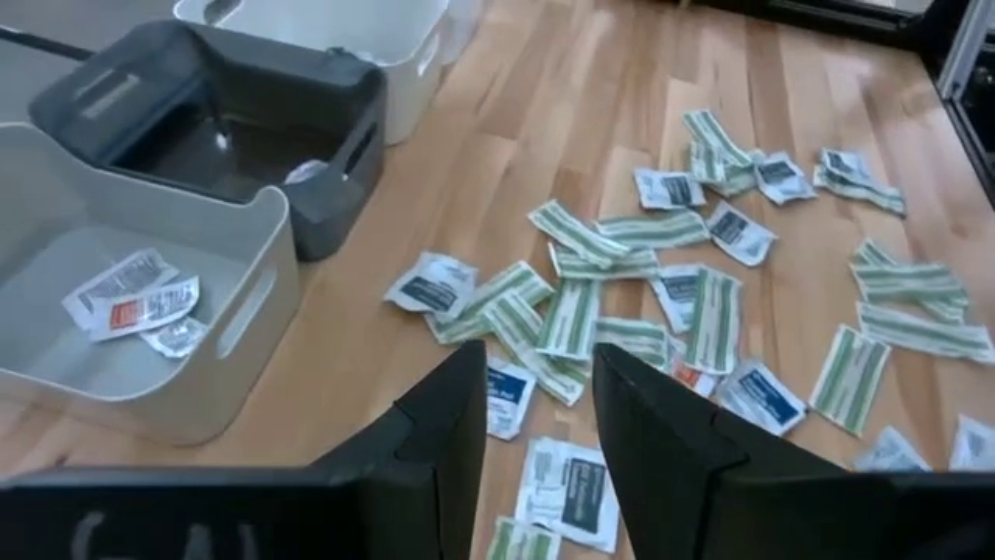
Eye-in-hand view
Scanning the image like a line of Arabic text, which would you come to first, the green-and-white strip packet at pixel (712, 343) or the white packet at pixel (432, 288)? Answer in JSON. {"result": "the green-and-white strip packet"}
If the white packet at pixel (432, 288) were turned to face away from the green-and-white strip packet at pixel (712, 343), which way would it face in the image, right or left? Answer in JSON. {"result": "left"}
